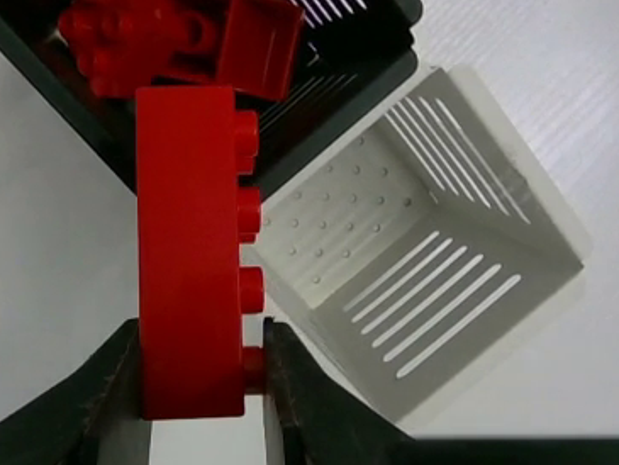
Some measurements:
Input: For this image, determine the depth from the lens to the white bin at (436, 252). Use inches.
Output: around 10.5 in
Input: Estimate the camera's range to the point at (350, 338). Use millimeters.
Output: around 251 mm
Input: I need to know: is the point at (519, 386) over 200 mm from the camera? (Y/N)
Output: Y
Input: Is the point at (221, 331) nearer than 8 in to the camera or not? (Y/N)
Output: Y
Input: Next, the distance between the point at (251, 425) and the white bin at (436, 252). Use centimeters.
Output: around 11.6 cm
